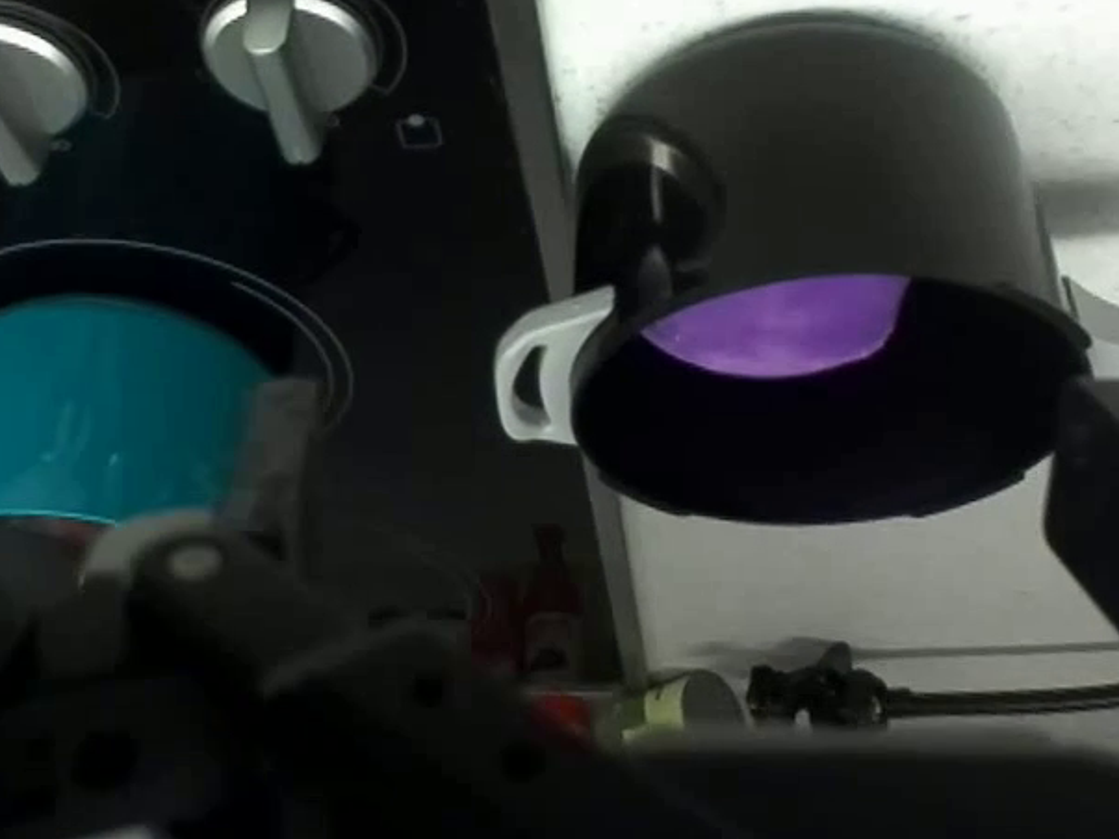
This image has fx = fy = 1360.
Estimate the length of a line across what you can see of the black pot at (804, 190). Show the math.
True size ~ 12.9 cm
Opposite edges: (724, 516), (931, 42)
Size in the image = sqrt((931 - 724)**2 + (516 - 42)**2) = 517 px
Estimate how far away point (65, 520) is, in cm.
37.8
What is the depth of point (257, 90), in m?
0.338
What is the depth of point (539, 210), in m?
0.384
